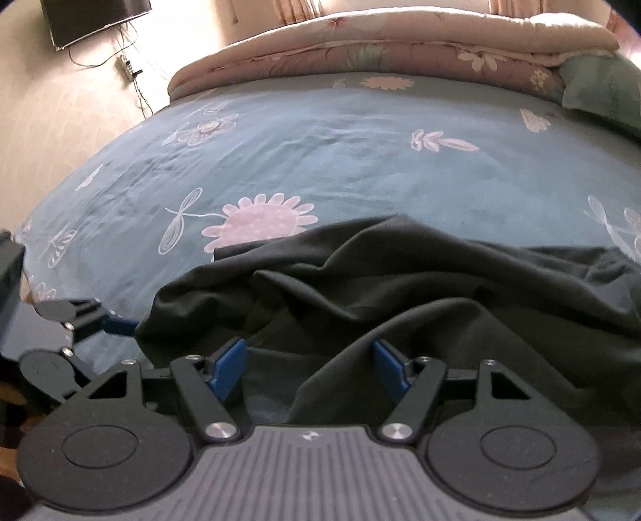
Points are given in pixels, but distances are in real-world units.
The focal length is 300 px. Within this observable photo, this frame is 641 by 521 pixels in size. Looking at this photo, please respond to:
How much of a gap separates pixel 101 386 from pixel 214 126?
73.4 cm

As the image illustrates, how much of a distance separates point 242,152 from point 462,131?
38.7 centimetres

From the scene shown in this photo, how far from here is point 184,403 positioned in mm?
66

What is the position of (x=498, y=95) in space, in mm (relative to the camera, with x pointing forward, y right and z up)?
(529, 462, 444)

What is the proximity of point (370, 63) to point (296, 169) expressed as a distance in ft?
2.02

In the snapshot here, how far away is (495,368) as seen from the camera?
78 mm

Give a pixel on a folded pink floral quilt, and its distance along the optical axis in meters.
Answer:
(400, 48), 0.661 meters

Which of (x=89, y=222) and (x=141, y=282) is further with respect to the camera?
(x=89, y=222)

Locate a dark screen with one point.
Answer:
[92,20]

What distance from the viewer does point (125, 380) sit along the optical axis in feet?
0.24

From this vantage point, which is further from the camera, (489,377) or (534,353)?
(534,353)

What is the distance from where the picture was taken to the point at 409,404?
0.07 metres

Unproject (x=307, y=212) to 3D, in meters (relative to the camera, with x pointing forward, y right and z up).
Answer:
(0.346, -0.005, 0.073)

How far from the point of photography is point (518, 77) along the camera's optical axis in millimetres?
523

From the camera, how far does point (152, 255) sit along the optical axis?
0.36 m

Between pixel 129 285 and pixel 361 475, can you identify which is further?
pixel 129 285

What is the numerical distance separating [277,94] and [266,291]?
73.2 centimetres

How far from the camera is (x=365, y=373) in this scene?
0.16 meters

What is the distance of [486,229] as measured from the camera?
271 millimetres
